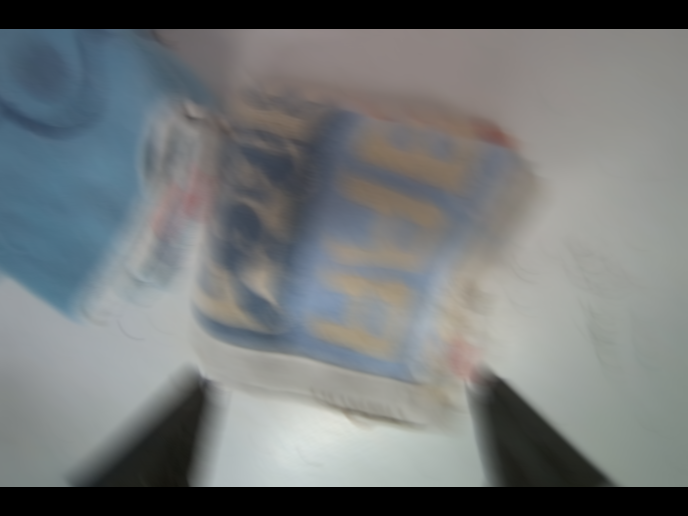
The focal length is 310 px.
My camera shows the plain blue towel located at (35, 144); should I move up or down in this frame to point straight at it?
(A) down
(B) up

B

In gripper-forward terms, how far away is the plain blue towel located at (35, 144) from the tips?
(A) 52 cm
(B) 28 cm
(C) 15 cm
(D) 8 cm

D

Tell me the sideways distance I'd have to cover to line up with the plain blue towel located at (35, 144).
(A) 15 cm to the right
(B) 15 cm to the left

B

